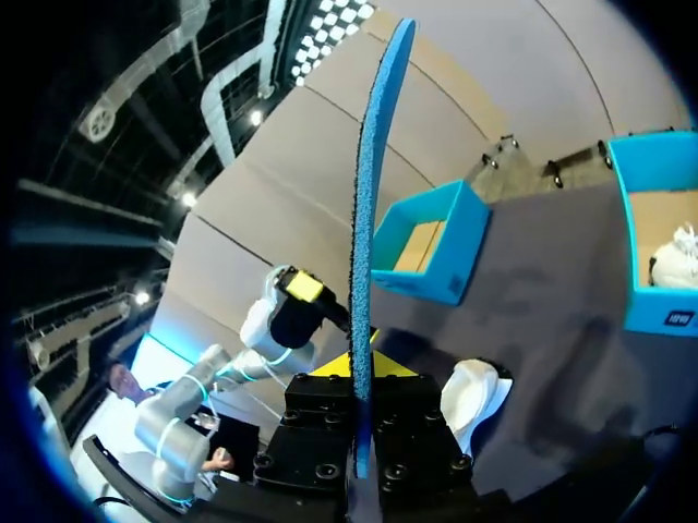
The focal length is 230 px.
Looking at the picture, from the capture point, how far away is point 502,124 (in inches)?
64.98

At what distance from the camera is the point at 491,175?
1865 millimetres

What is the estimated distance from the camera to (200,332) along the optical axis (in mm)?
1587

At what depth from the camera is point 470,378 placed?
302 millimetres

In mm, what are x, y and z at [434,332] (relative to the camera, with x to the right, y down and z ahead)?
(177, 165, 548)

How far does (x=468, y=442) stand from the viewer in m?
0.27

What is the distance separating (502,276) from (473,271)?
3.56 inches

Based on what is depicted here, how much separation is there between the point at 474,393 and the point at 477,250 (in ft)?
1.26

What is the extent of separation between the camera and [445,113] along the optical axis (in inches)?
67.98

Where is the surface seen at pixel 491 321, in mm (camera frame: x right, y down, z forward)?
(270, 115, 428)

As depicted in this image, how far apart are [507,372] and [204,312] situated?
2.11 meters

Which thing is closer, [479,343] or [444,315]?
[479,343]

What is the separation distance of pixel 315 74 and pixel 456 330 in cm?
214.2

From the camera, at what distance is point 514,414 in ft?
0.89

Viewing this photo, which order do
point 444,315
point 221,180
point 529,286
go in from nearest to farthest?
point 529,286, point 444,315, point 221,180

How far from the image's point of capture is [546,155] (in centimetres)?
113.2

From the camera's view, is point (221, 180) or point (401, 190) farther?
point (401, 190)

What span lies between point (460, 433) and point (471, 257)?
1.400 feet

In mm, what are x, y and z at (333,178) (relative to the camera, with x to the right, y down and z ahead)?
(-269, -767, 1845)

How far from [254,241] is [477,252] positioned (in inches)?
59.43

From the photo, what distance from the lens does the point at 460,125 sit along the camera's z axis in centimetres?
179.6

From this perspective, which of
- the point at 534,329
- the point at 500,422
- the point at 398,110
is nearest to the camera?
the point at 500,422

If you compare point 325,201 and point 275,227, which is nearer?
point 275,227
